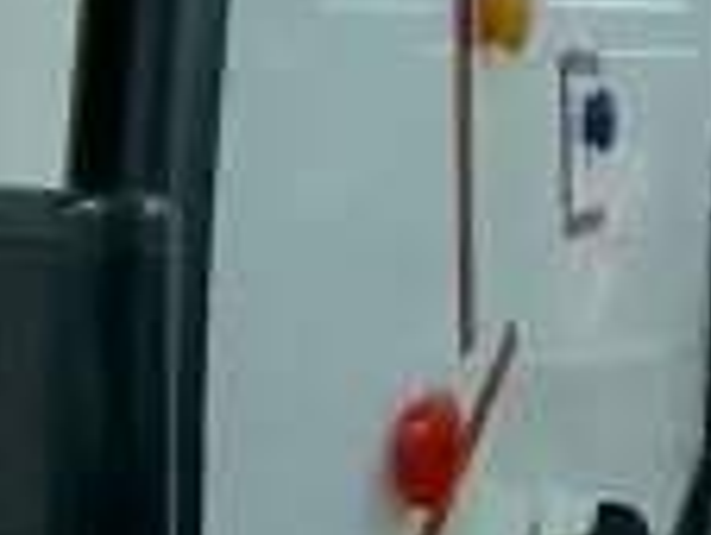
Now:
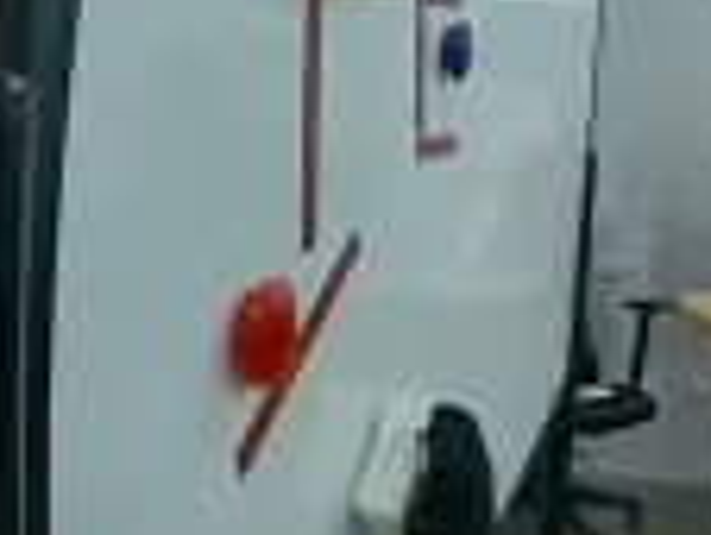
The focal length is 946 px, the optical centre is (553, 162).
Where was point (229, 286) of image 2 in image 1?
[390, 399]
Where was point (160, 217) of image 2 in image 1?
[316, 322]
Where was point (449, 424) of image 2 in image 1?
[616, 525]
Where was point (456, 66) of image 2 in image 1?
[600, 136]
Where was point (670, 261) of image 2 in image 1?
out of view
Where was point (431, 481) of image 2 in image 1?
out of view
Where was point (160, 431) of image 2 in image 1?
out of view
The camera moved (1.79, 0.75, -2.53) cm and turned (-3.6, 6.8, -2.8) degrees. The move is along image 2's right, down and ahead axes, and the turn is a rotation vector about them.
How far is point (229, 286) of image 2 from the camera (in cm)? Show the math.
Same point in image 1: (390, 399)
Lens distortion: too large to triangulate
Estimated depth ≈ 23.3 cm
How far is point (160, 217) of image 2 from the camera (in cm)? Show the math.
Same point in image 1: (316, 322)
Lens distortion: too large to triangulate
Estimated depth ≈ 19.5 cm
